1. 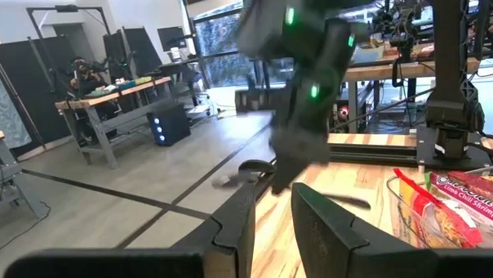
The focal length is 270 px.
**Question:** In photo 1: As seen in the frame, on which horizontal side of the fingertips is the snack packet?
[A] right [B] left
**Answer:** A

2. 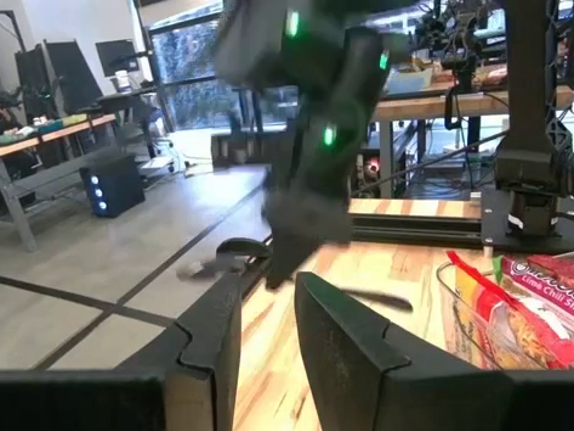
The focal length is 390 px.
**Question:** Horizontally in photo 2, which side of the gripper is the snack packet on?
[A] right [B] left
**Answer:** A

